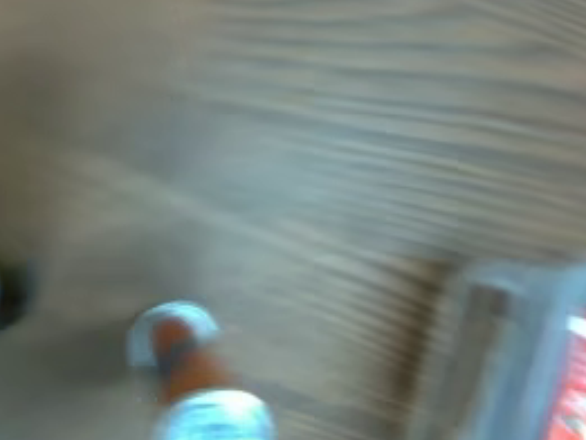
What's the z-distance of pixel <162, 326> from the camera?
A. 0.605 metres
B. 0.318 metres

B. 0.318 metres

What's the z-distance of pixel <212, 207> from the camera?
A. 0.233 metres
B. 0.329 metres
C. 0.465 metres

B. 0.329 metres

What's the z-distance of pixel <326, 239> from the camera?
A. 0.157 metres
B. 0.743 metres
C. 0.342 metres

C. 0.342 metres

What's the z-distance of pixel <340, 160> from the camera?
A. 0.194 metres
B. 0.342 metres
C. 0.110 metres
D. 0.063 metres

B. 0.342 metres

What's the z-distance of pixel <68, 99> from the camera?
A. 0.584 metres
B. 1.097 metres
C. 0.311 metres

C. 0.311 metres

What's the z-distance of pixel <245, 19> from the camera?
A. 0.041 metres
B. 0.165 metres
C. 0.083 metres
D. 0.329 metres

D. 0.329 metres

